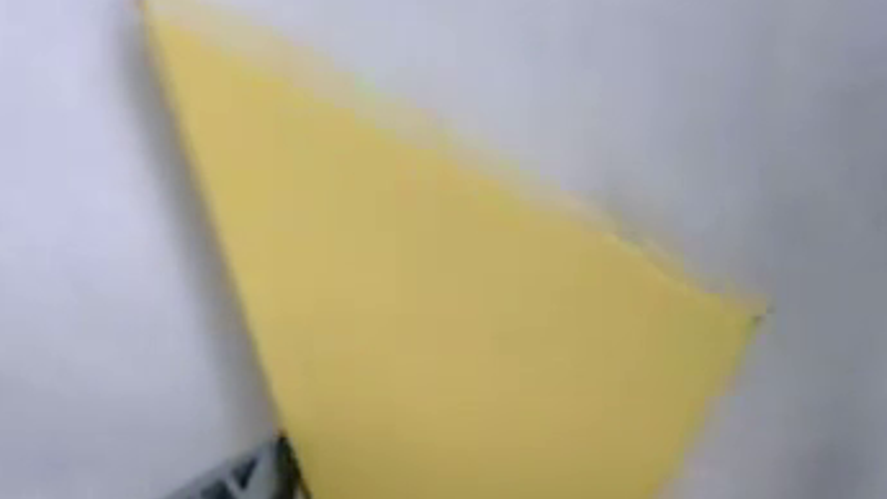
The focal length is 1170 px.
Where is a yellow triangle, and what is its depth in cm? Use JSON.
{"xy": [494, 376], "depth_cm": 12.7}
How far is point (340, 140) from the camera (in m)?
0.12
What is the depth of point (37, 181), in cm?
12.8
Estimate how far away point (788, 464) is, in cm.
12.9
